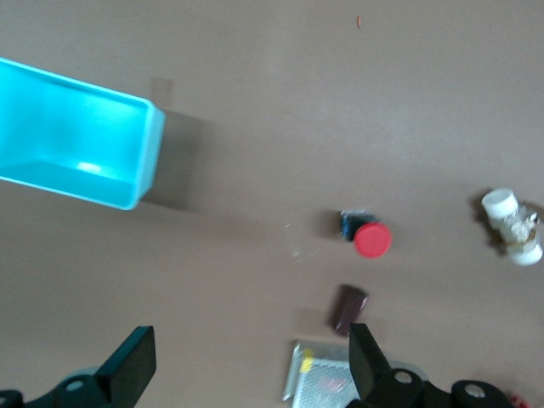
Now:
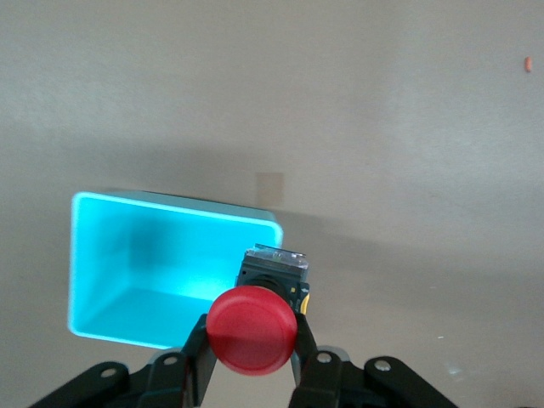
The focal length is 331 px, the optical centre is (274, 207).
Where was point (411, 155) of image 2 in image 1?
[272, 79]
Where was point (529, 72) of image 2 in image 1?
[359, 27]
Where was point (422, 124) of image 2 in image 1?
[281, 55]
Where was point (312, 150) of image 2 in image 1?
[197, 63]
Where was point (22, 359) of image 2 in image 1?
out of view
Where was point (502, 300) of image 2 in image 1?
[333, 200]
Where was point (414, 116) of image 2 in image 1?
[275, 48]
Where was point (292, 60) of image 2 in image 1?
out of view
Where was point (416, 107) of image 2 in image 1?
[277, 41]
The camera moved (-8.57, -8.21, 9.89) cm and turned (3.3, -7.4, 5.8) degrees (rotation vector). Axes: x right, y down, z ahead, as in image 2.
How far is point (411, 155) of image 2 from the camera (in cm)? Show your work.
Same point in image 1: (272, 79)
Lens distortion: small
Corrected for the turn = (272, 79) rotated by (-3.3, 7.4, -5.8) degrees = (303, 99)
Parallax in x = 303 - 411 = -108 px
Pixels from centre = 303 - 274 = 29 px
Depth = (focal length × move right - pixels from centre × move ahead) / parallax = (331 × (-8.57) - 29 × 9.89) / (-108) = (-2836.67 - 286.81) / (-108) = -3123.48 / (-108) = 28.9 cm
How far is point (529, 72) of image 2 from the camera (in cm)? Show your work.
Same point in image 1: (359, 27)
Lens distortion: small
Corrected for the turn = (359, 27) rotated by (-3.3, 7.4, -5.8) degrees = (385, 35)
Parallax in x = 385 - 529 = -144 px
Pixels from centre = 385 - 274 = 111 px
Depth = (focal length × move right - pixels from centre × move ahead) / parallax = (331 × (-8.57) - 111 × 9.89) / (-144) = (-2836.67 - 1097.79) / (-144) = -3934.46 / (-144) = 27.3 cm
